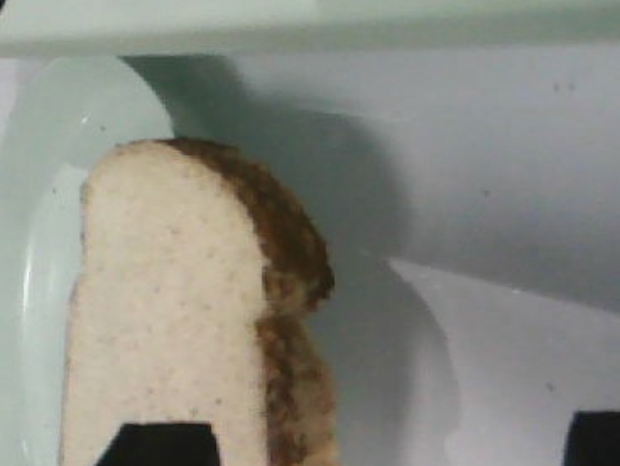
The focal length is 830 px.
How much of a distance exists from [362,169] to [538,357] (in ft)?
0.20

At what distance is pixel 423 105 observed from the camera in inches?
6.60

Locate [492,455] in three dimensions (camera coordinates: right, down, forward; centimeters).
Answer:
(3.4, 4.1, 15.2)

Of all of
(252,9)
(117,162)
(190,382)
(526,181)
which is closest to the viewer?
(252,9)

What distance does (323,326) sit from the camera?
0.632 feet

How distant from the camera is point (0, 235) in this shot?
12.50 inches

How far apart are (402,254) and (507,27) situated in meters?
0.09

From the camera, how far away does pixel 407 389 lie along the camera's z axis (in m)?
0.17

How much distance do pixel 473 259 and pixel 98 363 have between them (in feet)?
0.33

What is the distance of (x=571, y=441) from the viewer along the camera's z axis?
0.10 meters

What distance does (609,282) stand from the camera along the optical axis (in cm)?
13.4

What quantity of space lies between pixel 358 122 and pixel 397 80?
15 mm

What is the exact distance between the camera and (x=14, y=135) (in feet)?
0.96

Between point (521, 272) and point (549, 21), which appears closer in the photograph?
point (549, 21)

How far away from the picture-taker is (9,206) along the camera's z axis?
312mm

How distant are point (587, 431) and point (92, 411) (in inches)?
5.65

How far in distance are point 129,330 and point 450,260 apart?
0.08 m

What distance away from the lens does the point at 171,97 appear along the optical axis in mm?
221

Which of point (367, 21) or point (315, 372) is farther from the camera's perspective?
point (315, 372)

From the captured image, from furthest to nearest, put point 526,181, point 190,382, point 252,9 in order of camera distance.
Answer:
point 190,382, point 526,181, point 252,9

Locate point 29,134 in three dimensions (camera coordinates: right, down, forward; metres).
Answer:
(-0.094, -0.033, 0.292)

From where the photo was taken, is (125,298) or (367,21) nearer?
(367,21)

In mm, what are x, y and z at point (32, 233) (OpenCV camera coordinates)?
(-102, 0, 318)
